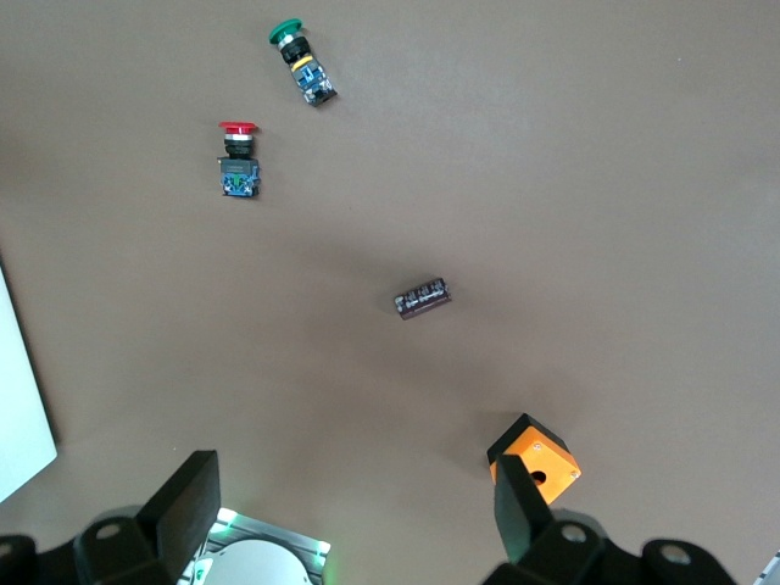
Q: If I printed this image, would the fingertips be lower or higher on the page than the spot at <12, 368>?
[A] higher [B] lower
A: [B]
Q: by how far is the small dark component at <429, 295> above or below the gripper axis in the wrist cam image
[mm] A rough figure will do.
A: 15 millimeters up
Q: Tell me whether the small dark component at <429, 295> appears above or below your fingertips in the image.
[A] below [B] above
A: [B]
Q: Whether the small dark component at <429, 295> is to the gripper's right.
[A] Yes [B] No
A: [A]
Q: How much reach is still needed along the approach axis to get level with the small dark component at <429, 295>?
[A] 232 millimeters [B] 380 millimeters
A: [B]
